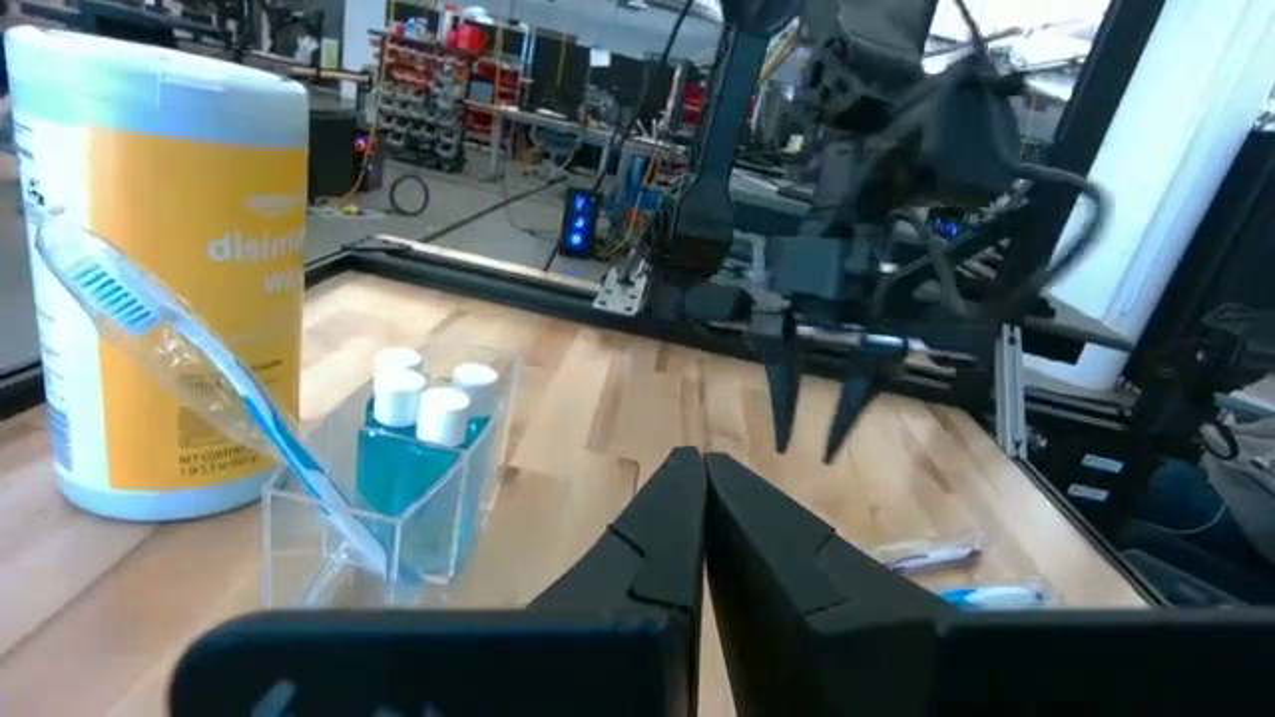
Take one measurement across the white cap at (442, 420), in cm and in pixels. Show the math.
True span ≈ 2.5 cm
Opposite edges: (439, 442), (447, 387)
Apparent span = sqrt((447 - 439)^2 + (442 - 387)^2) = 56 px
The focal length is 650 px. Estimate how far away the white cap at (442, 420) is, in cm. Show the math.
Distance = focal length * true span / apparent span = 650 * 2.5 / 56 = 29.0 cm
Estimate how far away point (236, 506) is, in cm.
33.0
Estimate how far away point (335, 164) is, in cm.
394.9
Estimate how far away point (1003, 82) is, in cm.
33.2
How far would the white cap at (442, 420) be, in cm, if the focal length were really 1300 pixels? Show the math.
Distance = focal length * true span / apparent span = 1300 * 2.5 / 56 = 58.0 cm
